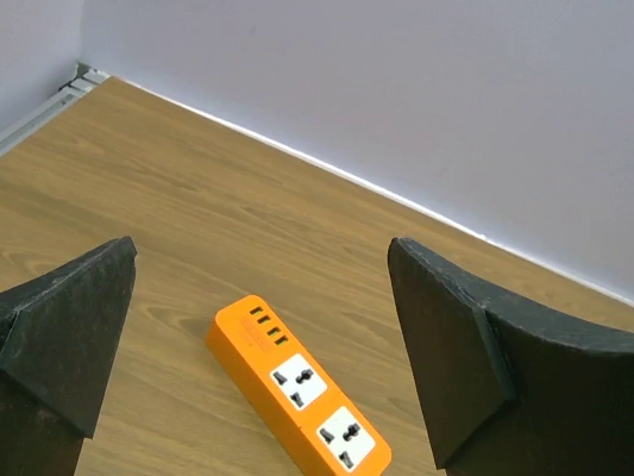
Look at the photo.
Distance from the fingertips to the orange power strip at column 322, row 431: 22 centimeters.
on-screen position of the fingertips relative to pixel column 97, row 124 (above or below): Below.
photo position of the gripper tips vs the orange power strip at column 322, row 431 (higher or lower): Higher.
